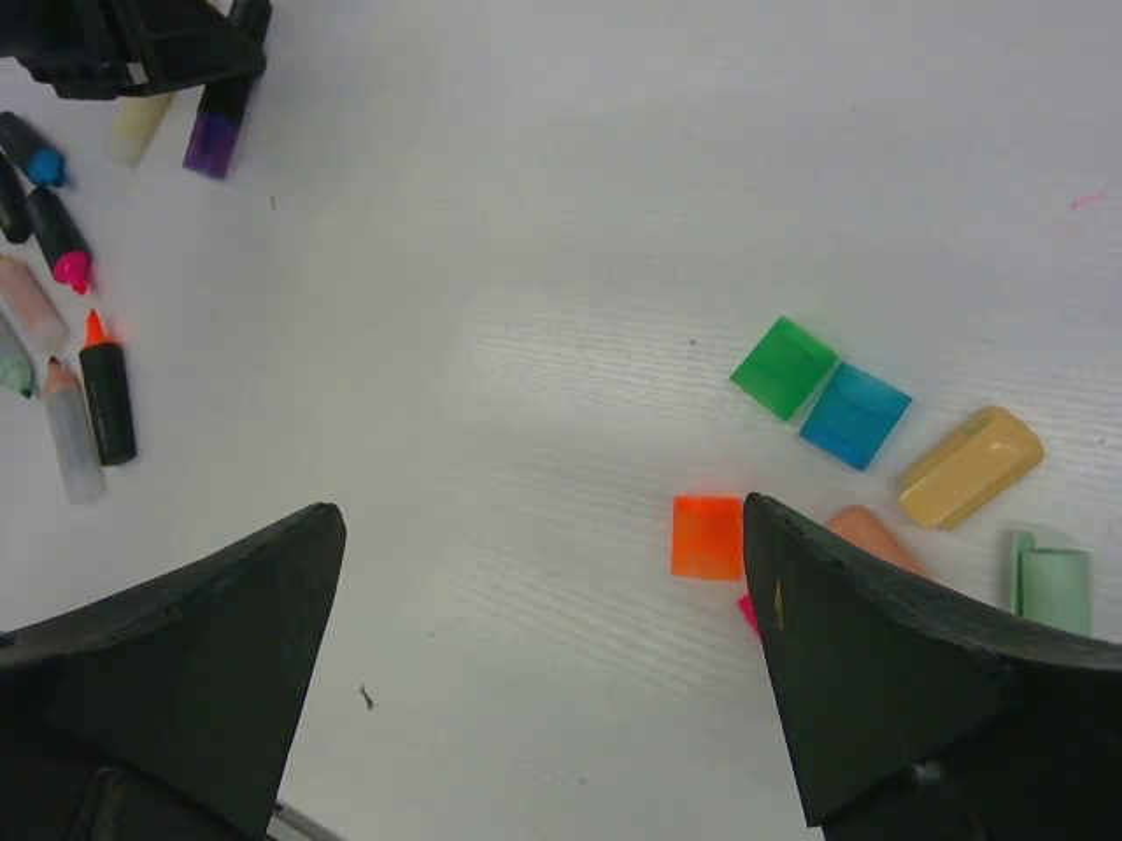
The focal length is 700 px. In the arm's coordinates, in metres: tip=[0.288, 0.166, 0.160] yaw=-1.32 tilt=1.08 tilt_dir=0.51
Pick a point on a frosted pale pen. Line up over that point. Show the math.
Frosted pale pen: pixel (76, 451)
Where the gripper would land: (694, 517)
Offset right in the image ≈ -0.387 m
Offset up in the image ≈ 0.045 m
Image right, in the arm's axes = (cos(yaw), sin(yaw)) = (cos(-1.32), sin(-1.32)) = (0.248, -0.969)
Image up, in the arm's axes = (-sin(yaw), cos(yaw)) = (0.969, 0.248)
Move = offset right · image right + offset up · image up = -0.387 · (0.248, -0.969) + 0.045 · (0.969, 0.248) = (-0.052, 0.386) m
New position = tip + move = (0.288, 0.166) + (-0.052, 0.386) = (0.236, 0.552) m
Length of the move = √((-0.052)² + 0.386²) = 0.389 m
Lined up before moving (within 0.02 m)? 0.389 ≥ 0.02, so no
